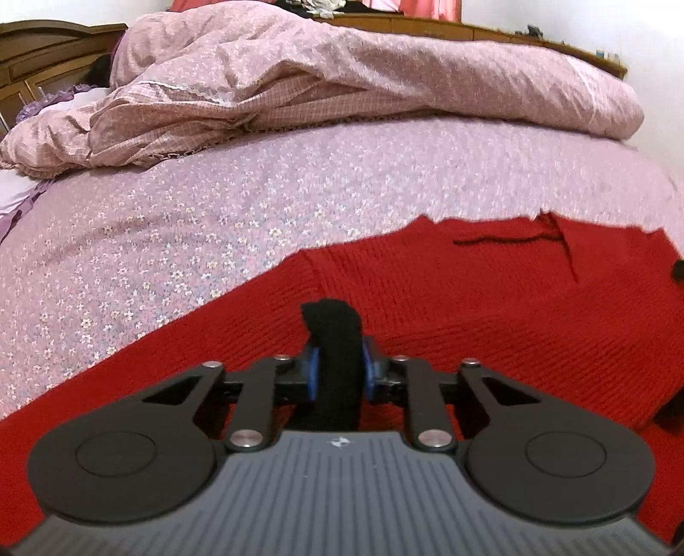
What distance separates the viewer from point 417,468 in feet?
0.167

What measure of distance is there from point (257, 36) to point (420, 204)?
824 mm

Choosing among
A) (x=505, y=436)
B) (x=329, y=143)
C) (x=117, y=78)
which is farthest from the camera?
(x=117, y=78)

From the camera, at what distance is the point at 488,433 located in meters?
0.058

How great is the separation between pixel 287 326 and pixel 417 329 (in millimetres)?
75

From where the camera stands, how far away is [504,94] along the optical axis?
0.504 m

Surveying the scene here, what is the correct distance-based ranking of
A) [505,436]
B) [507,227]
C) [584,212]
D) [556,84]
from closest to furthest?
[505,436], [507,227], [584,212], [556,84]

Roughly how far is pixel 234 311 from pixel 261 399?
0.424ft

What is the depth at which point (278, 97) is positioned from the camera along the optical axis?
1.496 ft

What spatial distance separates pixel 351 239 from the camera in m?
0.275

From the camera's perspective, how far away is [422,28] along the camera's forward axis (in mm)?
1730

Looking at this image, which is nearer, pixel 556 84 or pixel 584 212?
pixel 584 212

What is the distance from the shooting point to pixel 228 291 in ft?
0.689

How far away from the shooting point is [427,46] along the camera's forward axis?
0.461 metres

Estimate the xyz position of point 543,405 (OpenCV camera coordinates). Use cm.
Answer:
(5.1, 3.5, 6.4)

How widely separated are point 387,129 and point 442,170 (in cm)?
16.2

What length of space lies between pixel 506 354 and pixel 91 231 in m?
0.434

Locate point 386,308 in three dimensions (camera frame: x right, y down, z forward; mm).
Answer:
(27, 24, 196)

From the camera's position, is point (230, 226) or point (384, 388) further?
point (230, 226)

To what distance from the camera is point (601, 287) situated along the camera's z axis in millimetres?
199

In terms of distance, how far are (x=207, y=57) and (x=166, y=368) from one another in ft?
1.915

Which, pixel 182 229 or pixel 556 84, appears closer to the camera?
pixel 182 229

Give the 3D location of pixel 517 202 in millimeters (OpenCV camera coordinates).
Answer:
(201, -76, 323)
